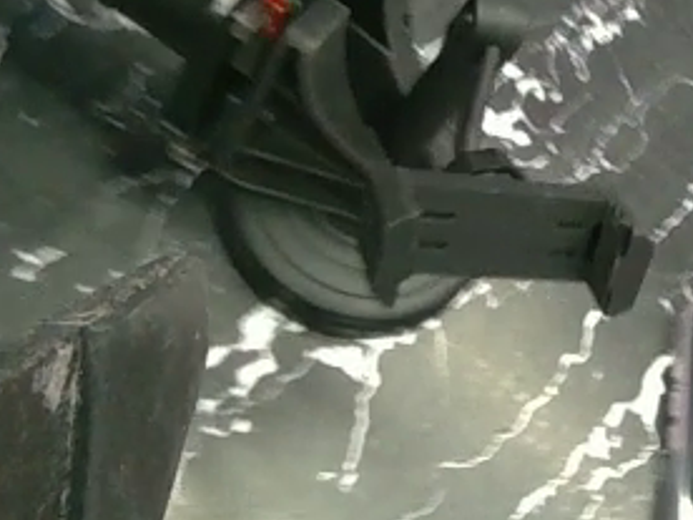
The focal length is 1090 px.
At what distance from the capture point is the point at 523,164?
1.563 ft

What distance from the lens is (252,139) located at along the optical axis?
38.6 cm

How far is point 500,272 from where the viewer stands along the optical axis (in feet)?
0.978

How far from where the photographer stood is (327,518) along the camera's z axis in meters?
0.406

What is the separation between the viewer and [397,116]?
38.5 cm

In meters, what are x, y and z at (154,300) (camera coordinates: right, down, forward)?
(-0.022, 0.004, 0.135)

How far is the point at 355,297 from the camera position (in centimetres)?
41.9

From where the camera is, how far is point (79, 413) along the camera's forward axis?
4.50 inches

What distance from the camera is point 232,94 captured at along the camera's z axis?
371 mm

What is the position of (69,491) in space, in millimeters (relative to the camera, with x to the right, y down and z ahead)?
(-25, 22, 113)

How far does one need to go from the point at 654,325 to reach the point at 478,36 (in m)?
0.208

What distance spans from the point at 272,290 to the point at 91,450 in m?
0.303

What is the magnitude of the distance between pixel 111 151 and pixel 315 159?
0.280ft

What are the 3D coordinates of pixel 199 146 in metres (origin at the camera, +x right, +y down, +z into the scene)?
(-0.050, -0.041, 0.400)

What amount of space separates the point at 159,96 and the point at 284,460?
14.8 cm

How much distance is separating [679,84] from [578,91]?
6.0cm

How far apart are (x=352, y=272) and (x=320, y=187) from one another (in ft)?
0.123

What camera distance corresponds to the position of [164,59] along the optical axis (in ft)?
1.468
